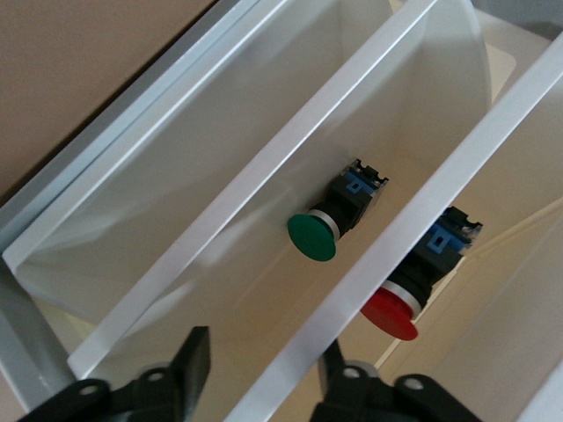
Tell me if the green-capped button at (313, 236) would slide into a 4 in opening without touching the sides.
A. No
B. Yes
B
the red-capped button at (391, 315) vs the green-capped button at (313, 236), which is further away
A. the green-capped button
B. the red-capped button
A
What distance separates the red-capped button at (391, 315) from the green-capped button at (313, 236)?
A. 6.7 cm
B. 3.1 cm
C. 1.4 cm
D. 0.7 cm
A
